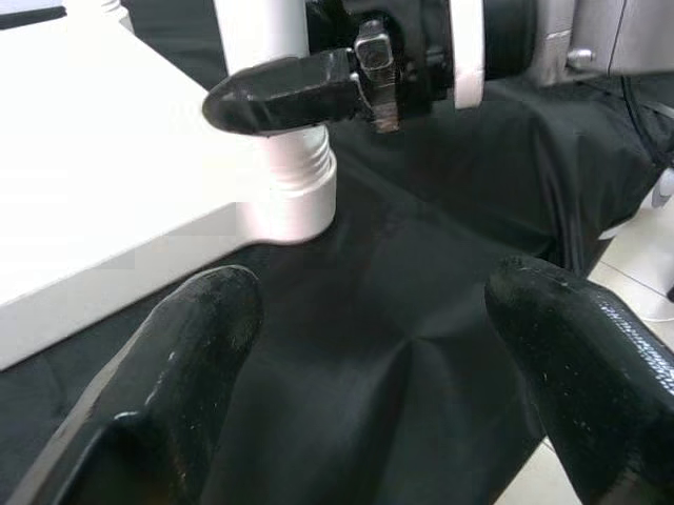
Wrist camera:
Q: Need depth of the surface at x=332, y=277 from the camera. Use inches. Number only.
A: 8.5
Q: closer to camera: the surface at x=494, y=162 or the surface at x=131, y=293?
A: surface at x=131, y=293
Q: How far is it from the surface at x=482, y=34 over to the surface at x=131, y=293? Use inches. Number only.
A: 6.9
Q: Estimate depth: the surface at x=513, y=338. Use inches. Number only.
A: 3.5
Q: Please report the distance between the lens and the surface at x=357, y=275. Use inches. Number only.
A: 8.6
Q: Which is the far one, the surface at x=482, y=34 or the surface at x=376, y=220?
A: surface at x=376, y=220
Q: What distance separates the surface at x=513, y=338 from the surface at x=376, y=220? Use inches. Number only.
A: 6.5
